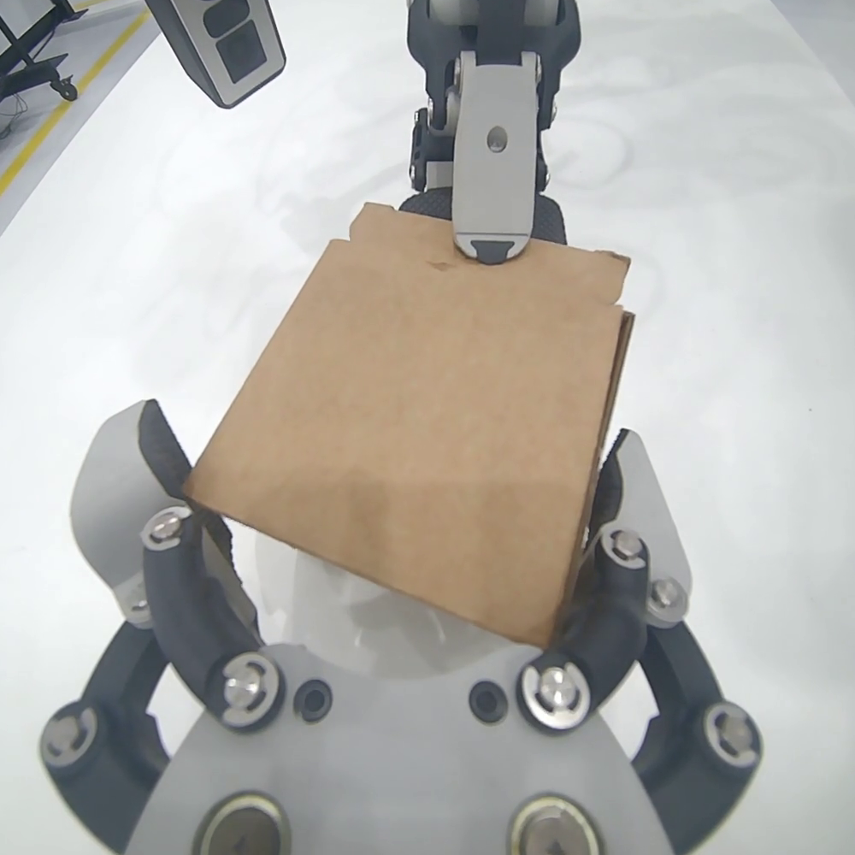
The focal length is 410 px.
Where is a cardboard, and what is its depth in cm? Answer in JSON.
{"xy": [417, 426], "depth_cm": 9.4}
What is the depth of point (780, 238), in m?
0.206
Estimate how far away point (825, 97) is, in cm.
25.9
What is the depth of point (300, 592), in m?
0.151
